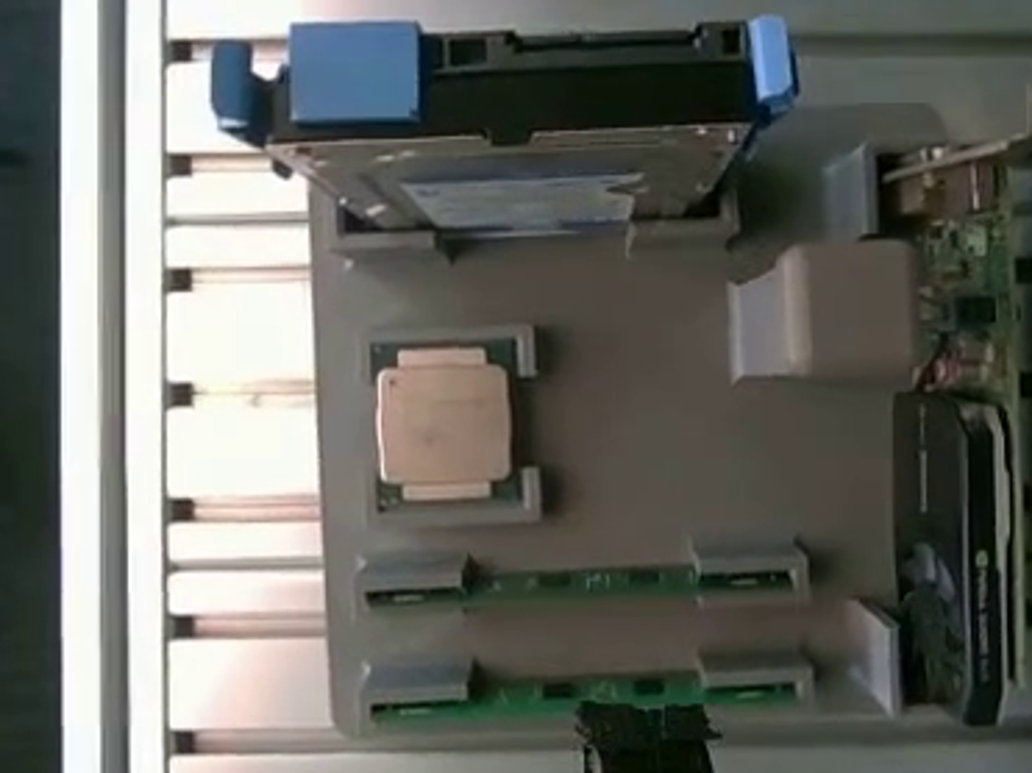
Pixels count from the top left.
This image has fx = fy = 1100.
Locate a grey holder tray and estimate the distance from the camera (cm). Format: JSON
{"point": [816, 326], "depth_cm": 23.6}
